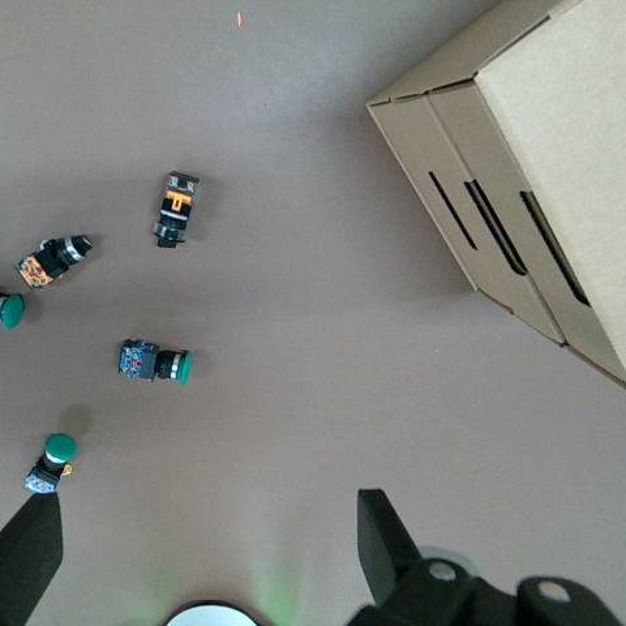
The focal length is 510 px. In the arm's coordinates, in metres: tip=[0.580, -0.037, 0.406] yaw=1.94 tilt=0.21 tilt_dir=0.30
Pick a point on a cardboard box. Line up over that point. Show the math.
Cardboard box: at (519, 131)
Spot straight below the gripper: (234, 249)
Offset right in the image ≈ 0.163 m
Offset up in the image ≈ 0.115 m
Image right, in the arm's axes = (cos(yaw), sin(yaw)) = (cos(1.94), sin(1.94)) = (-0.361, 0.933)
Image up, in the arm's axes = (-sin(yaw), cos(yaw)) = (-0.933, -0.361)
Move = offset right * image right + offset up * image up = 0.163 * (-0.361, 0.933) + 0.115 * (-0.933, -0.361) = (-0.166, 0.111) m
Target = tip + move = (0.580, -0.037) + (-0.166, 0.111) = (0.414, 0.074) m
Length of the move = sqrt((-0.166)^2 + 0.111^2) = 0.200 m
Lined up before the move (within 0.02 m)? 0.200 >= 0.02, so no
